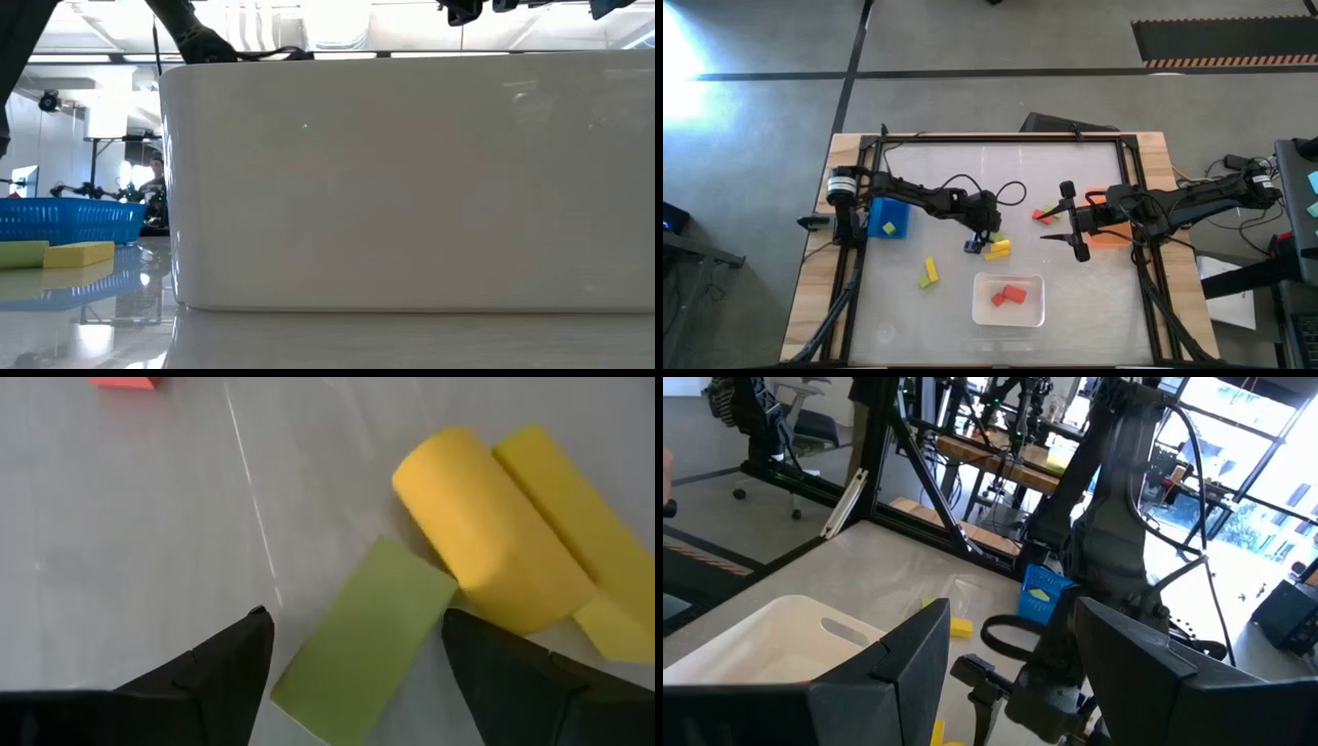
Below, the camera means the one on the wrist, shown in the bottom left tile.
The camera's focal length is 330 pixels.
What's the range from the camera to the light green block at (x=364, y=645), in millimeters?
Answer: It's roughly 96 mm from the lens.
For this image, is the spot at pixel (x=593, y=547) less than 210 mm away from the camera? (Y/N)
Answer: Y
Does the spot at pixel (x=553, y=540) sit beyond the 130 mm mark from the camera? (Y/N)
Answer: N
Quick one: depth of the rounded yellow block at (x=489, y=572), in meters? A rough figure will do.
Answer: The depth is 0.09 m.
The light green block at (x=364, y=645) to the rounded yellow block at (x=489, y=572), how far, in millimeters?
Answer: Estimated: 40 mm.
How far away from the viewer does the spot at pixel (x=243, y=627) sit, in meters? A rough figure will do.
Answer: Somewhere near 0.09 m.
